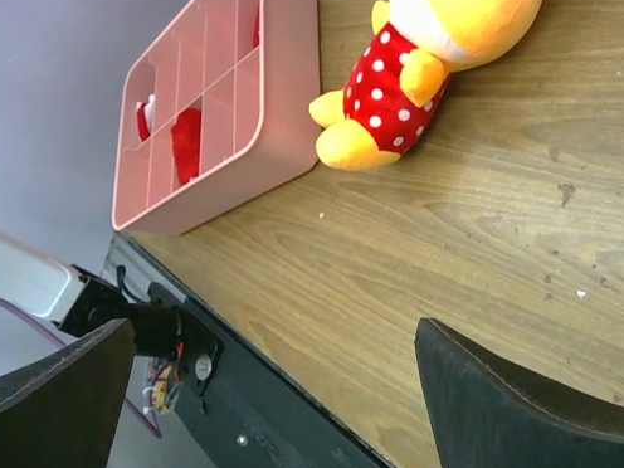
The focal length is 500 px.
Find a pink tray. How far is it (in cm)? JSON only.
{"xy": [273, 79], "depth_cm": 42.9}
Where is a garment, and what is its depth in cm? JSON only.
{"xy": [374, 100], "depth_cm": 34.5}
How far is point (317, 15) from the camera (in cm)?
51.2
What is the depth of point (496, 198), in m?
0.33
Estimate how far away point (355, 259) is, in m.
0.42
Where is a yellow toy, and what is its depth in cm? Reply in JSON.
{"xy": [453, 16], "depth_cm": 29.0}
